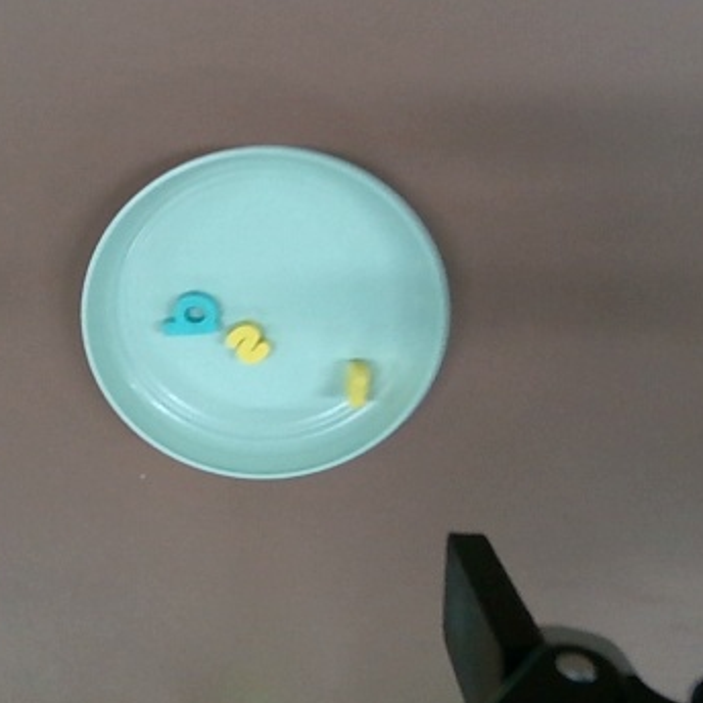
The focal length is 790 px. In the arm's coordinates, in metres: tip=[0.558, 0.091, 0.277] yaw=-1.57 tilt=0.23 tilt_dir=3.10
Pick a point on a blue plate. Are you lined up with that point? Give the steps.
Blue plate: at (283, 240)
Going straight down, the gripper lands at: (251, 198)
Offset right in the image ~ 0.016 m
Offset up in the image ~ -0.024 m
Image right, in the arm's axes = (cos(yaw), sin(yaw)) = (cos(-1.57), sin(-1.57)) = (0.001, -1.000)
Image up, in the arm's axes = (-sin(yaw), cos(yaw)) = (1.000, 0.001)
Move = offset right * image right + offset up * image up = 0.016 * (0.001, -1.000) + (-0.024) * (1.000, 0.001) = (-0.024, -0.016) m
Target = tip + move = (0.558, 0.091) + (-0.024, -0.016) = (0.534, 0.075) m
Length of the move = sqrt((-0.024)**2 + (-0.016)**2) = 0.029 m
Lined up (within 0.02 m)? 0.029 >= 0.02, so no
